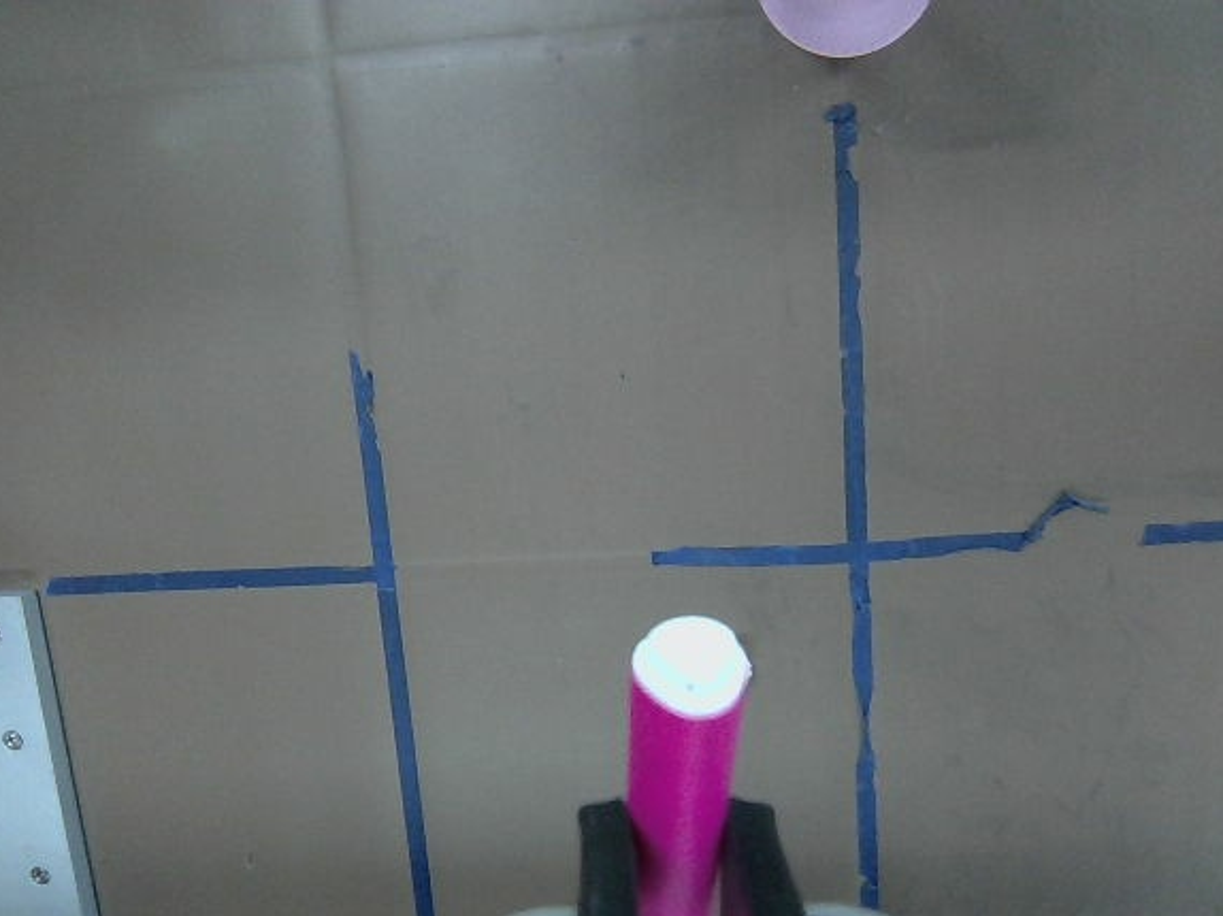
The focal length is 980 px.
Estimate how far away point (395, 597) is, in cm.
50.6
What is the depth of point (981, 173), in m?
0.448
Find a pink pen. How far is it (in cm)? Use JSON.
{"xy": [691, 669], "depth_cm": 12.9}
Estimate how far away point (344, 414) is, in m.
0.491
